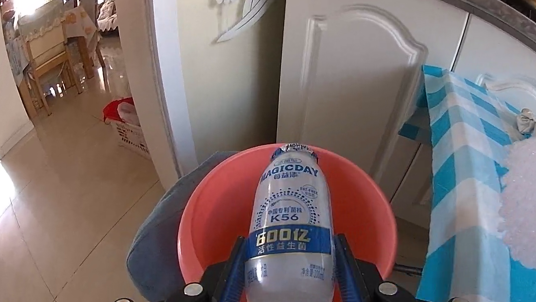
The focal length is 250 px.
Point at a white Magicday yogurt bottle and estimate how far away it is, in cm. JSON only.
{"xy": [291, 259], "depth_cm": 9.4}
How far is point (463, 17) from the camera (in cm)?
32.8
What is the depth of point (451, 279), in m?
0.131
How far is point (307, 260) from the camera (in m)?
0.094
